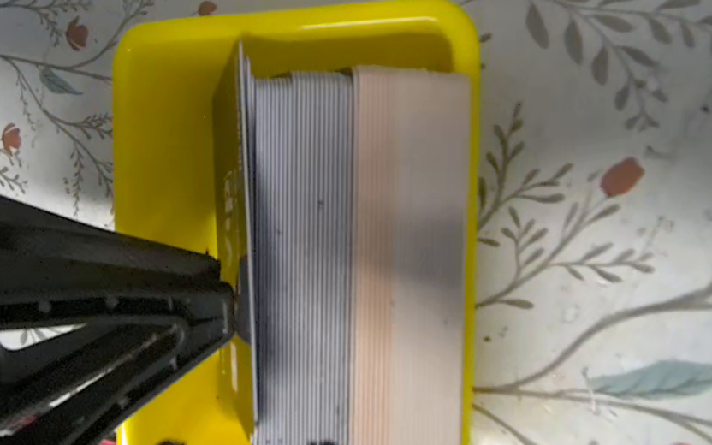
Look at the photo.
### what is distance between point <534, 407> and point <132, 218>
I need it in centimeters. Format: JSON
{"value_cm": 11.7}

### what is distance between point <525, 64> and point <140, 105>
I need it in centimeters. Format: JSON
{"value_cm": 10.2}

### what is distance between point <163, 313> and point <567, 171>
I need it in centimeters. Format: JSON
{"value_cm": 10.5}

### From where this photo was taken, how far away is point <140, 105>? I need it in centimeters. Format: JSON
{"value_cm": 14.8}

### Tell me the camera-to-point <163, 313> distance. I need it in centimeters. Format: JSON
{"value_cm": 13.0}

